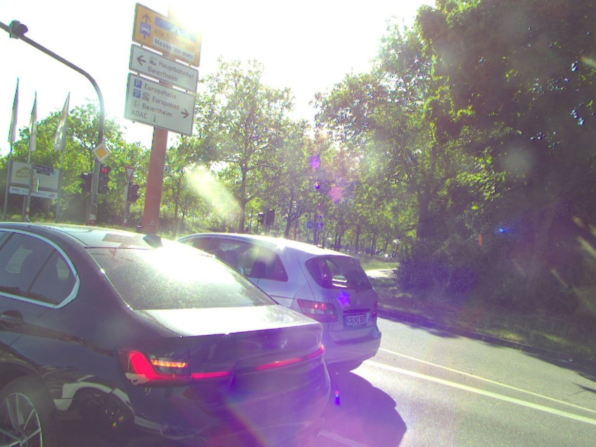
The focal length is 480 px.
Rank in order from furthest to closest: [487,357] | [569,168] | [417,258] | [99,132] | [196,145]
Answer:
[99,132] > [196,145] > [417,258] > [569,168] > [487,357]

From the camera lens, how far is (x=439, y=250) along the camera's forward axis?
16.9 metres

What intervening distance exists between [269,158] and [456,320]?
2539 cm

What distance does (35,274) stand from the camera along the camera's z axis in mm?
2797

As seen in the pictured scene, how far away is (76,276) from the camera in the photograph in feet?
9.02

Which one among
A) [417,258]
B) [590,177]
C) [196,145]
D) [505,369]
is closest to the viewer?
[505,369]

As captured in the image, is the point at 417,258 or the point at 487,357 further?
the point at 417,258

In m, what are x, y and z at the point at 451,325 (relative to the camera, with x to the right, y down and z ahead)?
(3.91, 2.50, 11.88)

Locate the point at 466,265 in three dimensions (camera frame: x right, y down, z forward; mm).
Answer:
(5388, 1295, 15091)

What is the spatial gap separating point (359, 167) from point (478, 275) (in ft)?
50.2

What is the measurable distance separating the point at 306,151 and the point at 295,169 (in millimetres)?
1862

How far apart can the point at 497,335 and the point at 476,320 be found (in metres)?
1.42

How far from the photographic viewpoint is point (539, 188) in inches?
536

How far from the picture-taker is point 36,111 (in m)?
37.9

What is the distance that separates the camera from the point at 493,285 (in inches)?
594

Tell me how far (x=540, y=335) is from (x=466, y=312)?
280 cm

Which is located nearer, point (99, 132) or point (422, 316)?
point (422, 316)

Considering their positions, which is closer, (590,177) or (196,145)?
(590,177)

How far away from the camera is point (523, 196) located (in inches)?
493

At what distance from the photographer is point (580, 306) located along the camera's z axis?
12.1 meters

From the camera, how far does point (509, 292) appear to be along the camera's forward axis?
13.6m

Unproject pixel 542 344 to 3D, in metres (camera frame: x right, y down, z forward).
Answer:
(5.35, 2.55, 10.16)

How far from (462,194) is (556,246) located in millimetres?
3435
